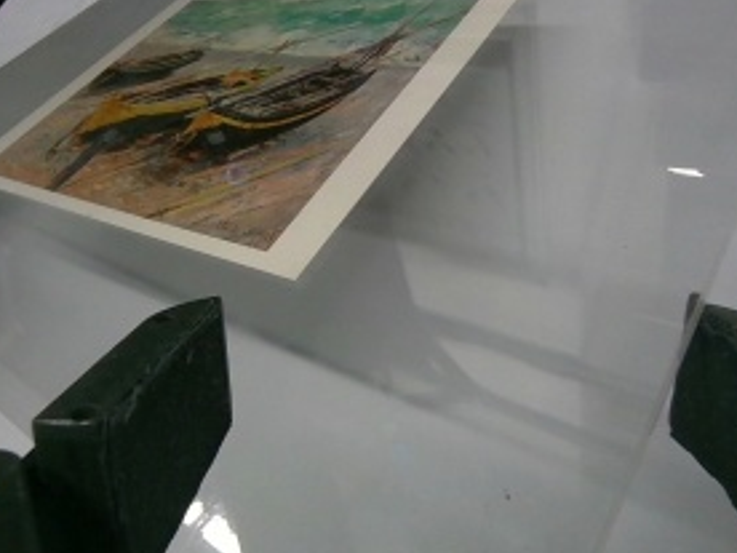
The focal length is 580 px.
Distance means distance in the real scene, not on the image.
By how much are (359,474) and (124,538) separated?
9.5 centimetres

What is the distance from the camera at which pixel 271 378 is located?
0.183 metres

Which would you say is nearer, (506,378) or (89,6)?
(506,378)

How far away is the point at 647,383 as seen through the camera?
130 mm

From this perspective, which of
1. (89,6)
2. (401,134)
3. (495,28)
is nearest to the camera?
(401,134)

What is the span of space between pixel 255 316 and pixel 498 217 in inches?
3.44

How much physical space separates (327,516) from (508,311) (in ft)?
0.241

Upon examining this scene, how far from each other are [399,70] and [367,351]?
81 mm

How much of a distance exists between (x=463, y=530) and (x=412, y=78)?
0.117m

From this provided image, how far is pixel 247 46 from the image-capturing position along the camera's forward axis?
213 mm

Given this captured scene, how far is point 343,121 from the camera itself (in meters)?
0.157

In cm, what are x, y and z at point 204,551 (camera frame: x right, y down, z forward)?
(-4.7, 7.9, 16.5)

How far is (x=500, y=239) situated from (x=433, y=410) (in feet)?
0.173

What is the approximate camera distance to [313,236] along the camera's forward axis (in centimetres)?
12.9

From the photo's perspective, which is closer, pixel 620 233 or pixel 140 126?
pixel 620 233

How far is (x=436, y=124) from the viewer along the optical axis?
0.653 feet

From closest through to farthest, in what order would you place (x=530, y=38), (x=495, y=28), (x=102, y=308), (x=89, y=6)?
(x=495, y=28) < (x=530, y=38) < (x=102, y=308) < (x=89, y=6)

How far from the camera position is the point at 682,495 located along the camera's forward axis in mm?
117

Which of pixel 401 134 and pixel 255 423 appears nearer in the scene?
pixel 401 134

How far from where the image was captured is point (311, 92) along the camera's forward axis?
0.572 ft

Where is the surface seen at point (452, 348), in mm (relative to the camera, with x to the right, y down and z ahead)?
(23, 20, 158)

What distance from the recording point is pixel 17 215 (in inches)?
12.28

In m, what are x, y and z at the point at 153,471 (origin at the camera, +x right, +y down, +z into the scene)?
(-0.027, 0.024, 0.073)
